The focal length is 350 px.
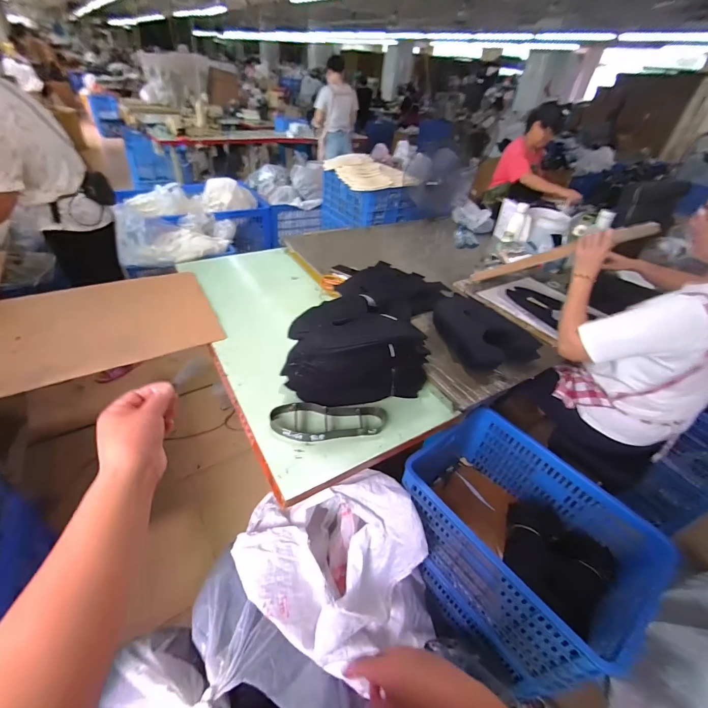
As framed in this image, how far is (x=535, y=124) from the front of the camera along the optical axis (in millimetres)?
2034

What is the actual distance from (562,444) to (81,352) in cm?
160.2

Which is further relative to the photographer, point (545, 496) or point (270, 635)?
point (545, 496)

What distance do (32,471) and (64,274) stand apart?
0.88 m

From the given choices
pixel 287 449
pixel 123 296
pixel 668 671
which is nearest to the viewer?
pixel 287 449

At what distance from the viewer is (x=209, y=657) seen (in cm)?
82.0

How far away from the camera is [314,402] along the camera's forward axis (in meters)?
0.89

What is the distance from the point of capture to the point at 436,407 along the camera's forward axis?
3.213ft

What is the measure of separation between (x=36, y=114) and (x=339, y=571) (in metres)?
1.86

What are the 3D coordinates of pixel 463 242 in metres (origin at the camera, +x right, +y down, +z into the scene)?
(0.476, -0.485, 1.516)

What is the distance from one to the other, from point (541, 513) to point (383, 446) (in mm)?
573

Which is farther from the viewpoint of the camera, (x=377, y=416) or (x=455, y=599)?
(x=455, y=599)

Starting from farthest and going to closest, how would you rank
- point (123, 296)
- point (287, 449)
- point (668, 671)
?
point (123, 296) → point (668, 671) → point (287, 449)

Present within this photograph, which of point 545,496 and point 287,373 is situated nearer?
point 287,373

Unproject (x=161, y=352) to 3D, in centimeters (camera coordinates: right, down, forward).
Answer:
(-61.8, -0.6, 112.2)

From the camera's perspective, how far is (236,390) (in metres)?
0.97

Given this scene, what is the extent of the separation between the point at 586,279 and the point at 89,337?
151.5 centimetres

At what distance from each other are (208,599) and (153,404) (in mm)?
848

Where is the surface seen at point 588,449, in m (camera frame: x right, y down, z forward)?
(0.765, 0.312, 1.141)

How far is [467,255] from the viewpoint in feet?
5.58

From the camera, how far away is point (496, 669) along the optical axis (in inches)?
38.93

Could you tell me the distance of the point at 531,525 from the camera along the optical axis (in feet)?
3.43

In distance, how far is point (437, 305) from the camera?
1265 millimetres
